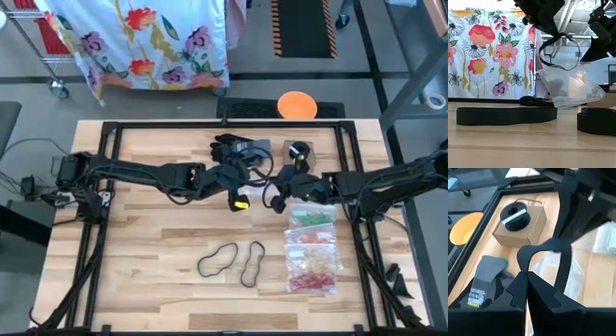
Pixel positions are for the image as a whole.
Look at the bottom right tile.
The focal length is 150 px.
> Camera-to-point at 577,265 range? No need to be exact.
About 33 centimeters.
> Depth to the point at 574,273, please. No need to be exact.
About 32 centimeters.
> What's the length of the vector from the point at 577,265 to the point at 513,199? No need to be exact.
About 33 centimeters.
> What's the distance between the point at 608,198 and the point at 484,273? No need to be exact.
About 29 centimeters.
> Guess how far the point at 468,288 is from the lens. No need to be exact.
About 35 centimeters.
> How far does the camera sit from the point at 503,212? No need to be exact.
About 36 centimeters.
